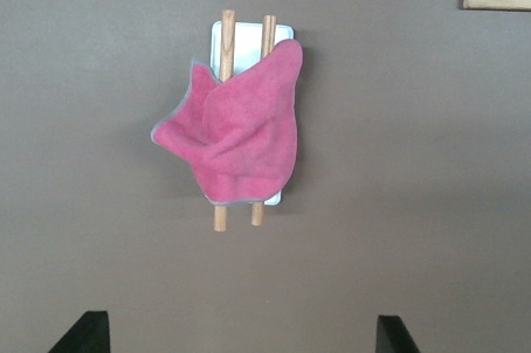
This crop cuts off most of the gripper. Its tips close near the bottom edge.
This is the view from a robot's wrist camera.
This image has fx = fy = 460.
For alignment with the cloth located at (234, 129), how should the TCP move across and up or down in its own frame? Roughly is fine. The gripper should go 1 in to the left and 3 in up.
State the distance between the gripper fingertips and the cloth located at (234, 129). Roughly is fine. It measures 14 in.
